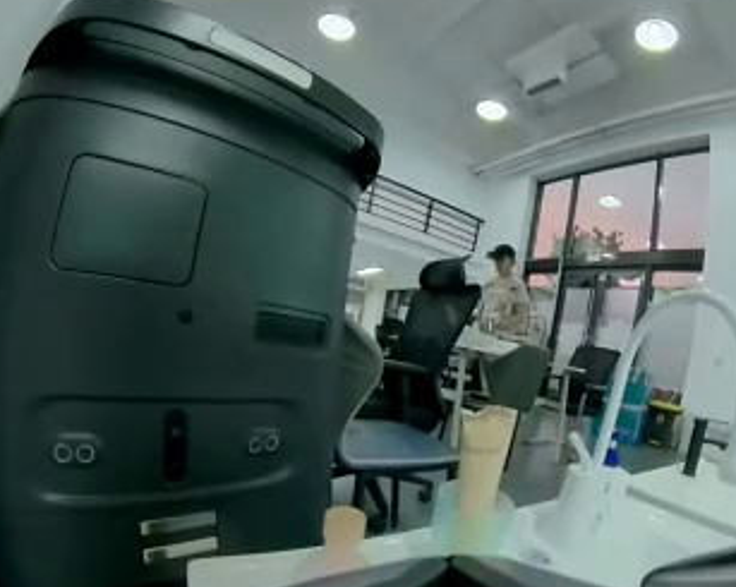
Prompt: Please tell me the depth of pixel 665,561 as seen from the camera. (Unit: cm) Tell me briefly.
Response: Around 31 centimeters.

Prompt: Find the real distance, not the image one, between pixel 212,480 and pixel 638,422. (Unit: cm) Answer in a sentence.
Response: It's about 432 centimeters.

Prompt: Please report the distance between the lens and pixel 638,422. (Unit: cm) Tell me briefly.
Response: Depth: 310 centimeters.

